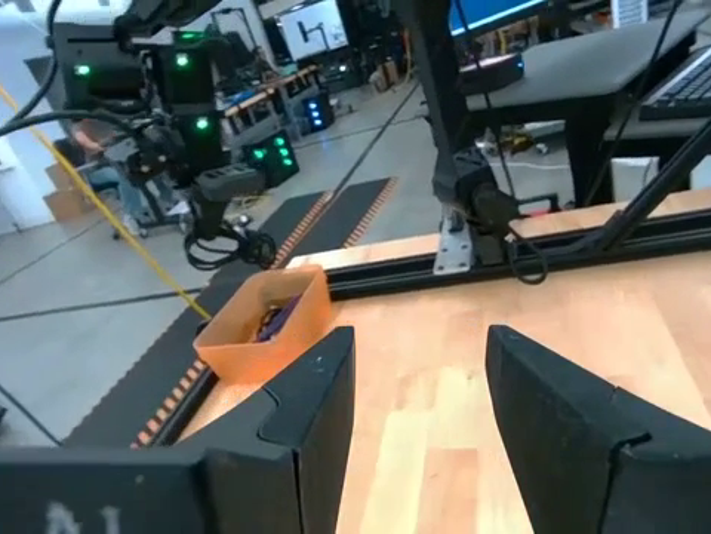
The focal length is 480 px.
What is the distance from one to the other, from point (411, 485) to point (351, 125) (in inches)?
233.47

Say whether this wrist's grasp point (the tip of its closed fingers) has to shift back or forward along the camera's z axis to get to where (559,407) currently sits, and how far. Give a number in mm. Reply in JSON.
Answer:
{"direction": "back", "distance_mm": 39}

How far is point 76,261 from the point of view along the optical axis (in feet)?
14.951

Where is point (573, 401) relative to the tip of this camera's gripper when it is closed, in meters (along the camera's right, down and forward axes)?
(0.017, 0.000, -0.041)

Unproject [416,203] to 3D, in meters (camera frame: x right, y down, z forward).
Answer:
(0.432, -0.439, 3.347)

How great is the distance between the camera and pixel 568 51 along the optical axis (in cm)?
119.3

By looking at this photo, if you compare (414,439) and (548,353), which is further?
(414,439)

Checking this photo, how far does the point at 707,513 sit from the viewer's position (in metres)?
0.042

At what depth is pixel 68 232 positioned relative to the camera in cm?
548.1

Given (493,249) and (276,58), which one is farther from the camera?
(276,58)

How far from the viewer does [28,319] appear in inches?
140.54

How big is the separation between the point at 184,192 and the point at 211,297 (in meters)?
2.594

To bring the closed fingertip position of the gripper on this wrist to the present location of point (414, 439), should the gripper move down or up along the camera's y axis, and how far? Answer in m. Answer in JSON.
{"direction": "down", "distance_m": 0.143}

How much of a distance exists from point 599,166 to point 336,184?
11.605 feet

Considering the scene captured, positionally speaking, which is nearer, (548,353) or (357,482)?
(548,353)

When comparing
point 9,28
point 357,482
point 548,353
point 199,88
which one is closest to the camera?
point 548,353

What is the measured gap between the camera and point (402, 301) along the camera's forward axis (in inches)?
26.49

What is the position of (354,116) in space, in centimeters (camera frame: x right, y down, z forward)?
(-0.5, -195.9, 627.2)

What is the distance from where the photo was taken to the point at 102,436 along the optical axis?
2.039 m

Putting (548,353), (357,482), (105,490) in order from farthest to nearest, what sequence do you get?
(357,482) > (548,353) > (105,490)

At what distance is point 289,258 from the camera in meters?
3.118

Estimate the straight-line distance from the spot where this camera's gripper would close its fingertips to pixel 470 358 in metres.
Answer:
0.440

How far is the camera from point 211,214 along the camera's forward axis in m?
0.516

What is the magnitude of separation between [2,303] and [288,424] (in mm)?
5000

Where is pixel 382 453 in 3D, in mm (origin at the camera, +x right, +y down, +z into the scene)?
(26, 175, 448)

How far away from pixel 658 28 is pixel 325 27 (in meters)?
5.024

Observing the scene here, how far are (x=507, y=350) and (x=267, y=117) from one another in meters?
5.682
